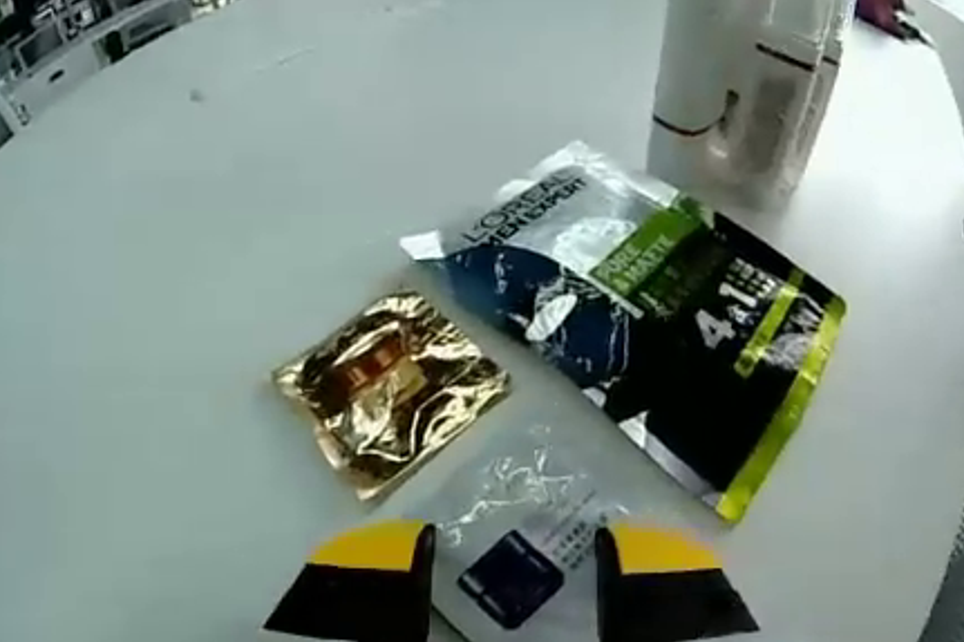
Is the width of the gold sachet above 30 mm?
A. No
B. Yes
B. Yes
